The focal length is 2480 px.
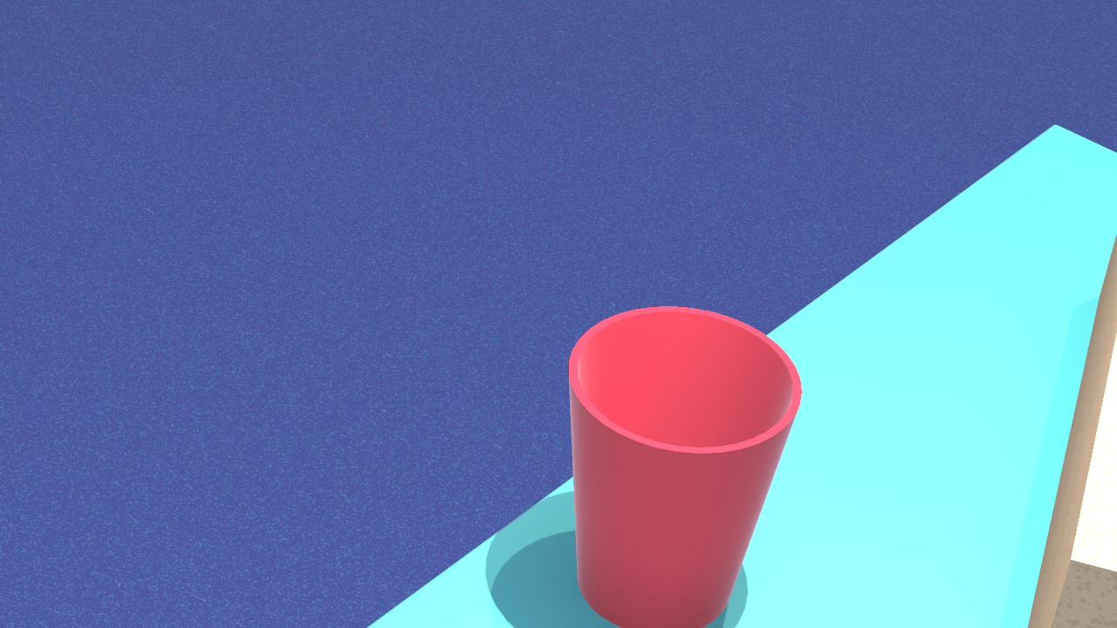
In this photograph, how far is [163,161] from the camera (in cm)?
274.6

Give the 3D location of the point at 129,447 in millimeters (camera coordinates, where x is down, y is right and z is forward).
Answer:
(127, -407, 2357)

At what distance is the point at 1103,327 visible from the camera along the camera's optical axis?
0.914m

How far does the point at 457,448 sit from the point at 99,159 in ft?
2.005

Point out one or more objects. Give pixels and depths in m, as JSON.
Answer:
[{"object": "cup", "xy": [663, 496], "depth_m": 0.835}]

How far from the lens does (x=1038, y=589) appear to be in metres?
0.900

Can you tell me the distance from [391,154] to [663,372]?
6.326ft

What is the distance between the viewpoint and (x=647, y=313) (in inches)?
34.60

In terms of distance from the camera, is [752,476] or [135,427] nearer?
[752,476]

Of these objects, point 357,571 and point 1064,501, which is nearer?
point 1064,501

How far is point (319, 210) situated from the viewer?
2697 millimetres

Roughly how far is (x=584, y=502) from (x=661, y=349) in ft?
0.211

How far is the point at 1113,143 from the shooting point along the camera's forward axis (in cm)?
295.5

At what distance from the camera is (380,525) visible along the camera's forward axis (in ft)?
7.549

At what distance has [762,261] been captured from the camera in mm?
2696

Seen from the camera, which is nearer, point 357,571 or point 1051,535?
point 1051,535

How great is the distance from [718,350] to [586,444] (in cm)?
7.1

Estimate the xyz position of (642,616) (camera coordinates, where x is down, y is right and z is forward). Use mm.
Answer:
(107, 30, 880)
